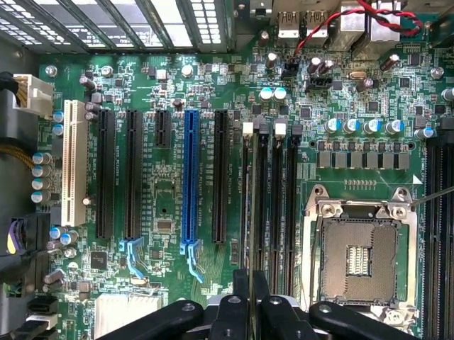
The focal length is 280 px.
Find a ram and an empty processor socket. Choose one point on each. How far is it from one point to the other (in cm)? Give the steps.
Ram: at (250, 212), depth: about 19.4 cm
Empty processor socket: at (361, 255), depth: about 19.0 cm
Difference across the image: about 8.2 cm
Depth difference = 19.4 - 19.0 = 0.4 cm
Distance = sqrt(difference across the image^2 + depth difference^2) = sqrt(8.2^2 + 0.4^2) = 8.2 cm
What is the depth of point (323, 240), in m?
0.191
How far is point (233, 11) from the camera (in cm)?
15.9
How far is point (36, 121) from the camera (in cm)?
20.3
